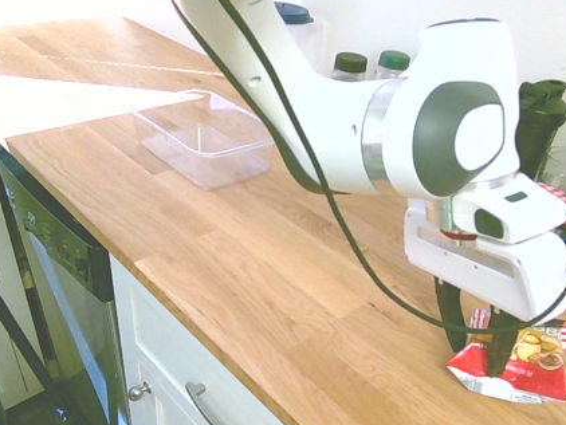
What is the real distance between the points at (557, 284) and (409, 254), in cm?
18.9
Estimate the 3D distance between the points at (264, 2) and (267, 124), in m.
0.102
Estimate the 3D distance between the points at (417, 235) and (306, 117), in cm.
21.3
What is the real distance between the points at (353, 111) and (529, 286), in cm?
20.6
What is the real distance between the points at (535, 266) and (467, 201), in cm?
7.8
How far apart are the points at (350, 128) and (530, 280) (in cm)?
19.6
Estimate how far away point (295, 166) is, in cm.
46.2
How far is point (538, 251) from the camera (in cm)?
43.1
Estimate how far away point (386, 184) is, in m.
0.407
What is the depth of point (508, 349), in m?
0.515
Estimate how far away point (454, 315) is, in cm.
58.7
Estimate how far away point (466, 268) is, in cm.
51.6
